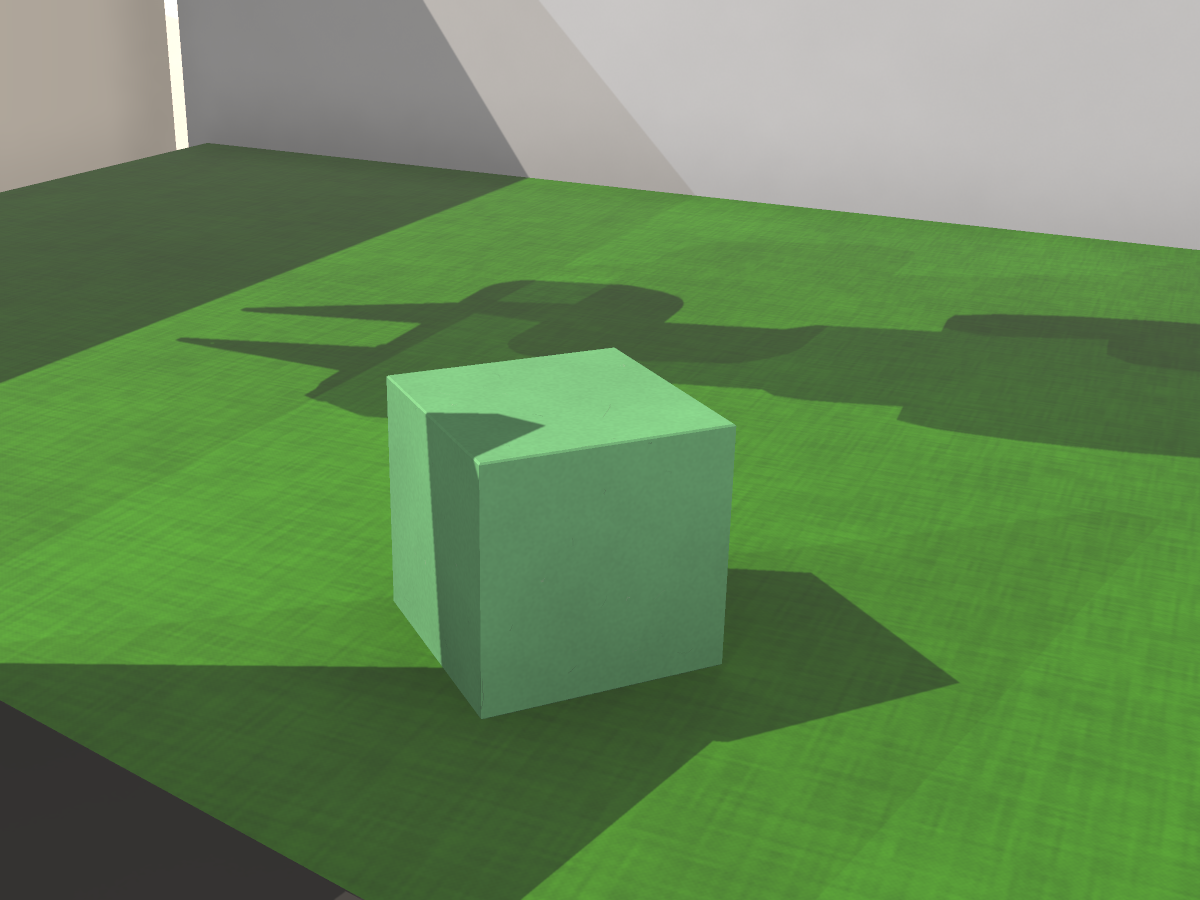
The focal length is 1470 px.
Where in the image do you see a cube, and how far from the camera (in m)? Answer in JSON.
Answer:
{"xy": [558, 525], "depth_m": 0.241}

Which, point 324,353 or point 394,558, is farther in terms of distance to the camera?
point 324,353

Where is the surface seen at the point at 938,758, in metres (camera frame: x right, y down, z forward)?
(0.055, 0.050, 0.240)

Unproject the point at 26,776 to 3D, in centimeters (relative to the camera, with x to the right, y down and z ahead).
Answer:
(-8.2, 4.6, 20.9)

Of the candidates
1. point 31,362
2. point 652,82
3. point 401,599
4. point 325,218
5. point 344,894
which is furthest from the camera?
point 652,82

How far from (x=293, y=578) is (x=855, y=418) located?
164 millimetres

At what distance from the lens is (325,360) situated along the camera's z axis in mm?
425

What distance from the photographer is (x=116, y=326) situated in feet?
1.482

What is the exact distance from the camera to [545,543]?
0.241m

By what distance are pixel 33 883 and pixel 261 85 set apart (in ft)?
1.955

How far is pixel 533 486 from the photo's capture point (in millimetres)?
236

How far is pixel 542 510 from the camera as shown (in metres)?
0.238

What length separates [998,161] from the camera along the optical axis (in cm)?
59.8

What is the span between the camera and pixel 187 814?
201 mm

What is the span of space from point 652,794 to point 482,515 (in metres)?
0.051

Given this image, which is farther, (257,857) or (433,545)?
(433,545)

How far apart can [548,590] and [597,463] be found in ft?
0.076

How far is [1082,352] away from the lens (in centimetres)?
44.9
